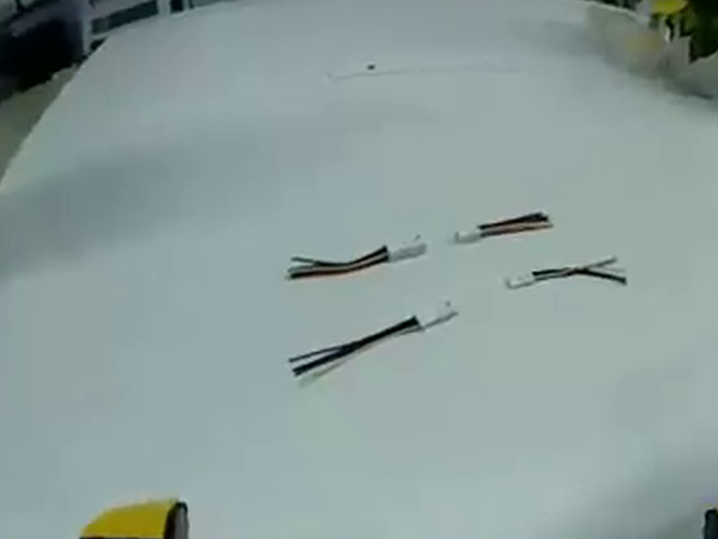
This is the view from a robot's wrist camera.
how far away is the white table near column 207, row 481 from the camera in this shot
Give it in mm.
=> 200 mm
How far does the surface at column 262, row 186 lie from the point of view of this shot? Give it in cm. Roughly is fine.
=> 36 cm
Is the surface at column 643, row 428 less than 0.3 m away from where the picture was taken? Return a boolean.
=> true
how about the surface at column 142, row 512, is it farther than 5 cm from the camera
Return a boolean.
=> true
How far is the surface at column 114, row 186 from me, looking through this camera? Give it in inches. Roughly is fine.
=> 15 in
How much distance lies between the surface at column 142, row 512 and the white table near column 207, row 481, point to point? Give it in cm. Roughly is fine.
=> 12 cm
